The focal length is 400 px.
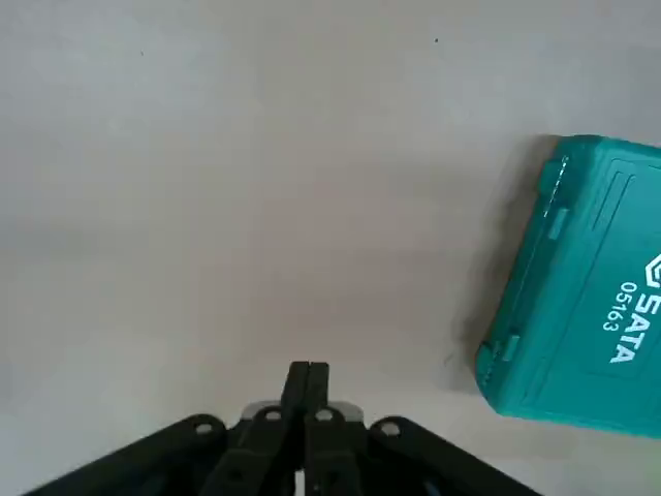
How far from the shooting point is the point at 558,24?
0.425 metres

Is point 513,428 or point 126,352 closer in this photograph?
point 126,352

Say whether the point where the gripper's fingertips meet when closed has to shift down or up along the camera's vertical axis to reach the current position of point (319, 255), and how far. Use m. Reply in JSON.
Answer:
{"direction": "up", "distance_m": 0.048}

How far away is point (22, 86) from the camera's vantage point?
39.4cm

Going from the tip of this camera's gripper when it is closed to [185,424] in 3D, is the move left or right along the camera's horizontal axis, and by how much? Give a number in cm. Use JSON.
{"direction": "left", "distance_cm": 3.1}

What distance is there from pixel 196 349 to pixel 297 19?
0.399 metres

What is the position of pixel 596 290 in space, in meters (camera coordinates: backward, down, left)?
(-0.448, 0.042, -0.298)

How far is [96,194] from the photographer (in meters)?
0.435

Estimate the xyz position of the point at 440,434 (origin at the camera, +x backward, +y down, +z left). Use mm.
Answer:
(-594, 270, -161)

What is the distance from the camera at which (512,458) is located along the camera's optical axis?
0.628 meters

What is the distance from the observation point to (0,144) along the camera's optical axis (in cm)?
40.9

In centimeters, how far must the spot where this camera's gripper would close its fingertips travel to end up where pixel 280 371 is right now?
39.4

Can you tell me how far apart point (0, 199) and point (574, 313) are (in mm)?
648

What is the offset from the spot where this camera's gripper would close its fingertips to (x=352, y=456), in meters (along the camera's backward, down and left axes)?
(0.072, -0.008, -0.013)

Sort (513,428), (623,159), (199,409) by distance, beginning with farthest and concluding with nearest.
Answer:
1. (513,428)
2. (199,409)
3. (623,159)

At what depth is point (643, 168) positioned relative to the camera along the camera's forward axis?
1.342 ft

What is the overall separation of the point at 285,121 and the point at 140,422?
1.434ft

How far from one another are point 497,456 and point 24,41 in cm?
79.7

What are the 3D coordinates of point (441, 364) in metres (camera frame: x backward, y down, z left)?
(-0.551, 0.152, -0.150)

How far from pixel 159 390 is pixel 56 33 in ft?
1.369

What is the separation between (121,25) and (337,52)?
0.696ft

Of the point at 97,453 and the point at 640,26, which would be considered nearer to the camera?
the point at 640,26

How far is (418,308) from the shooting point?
51.7 centimetres

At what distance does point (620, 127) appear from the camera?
470 millimetres

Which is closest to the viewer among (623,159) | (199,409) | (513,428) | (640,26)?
(623,159)

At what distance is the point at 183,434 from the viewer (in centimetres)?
10.6
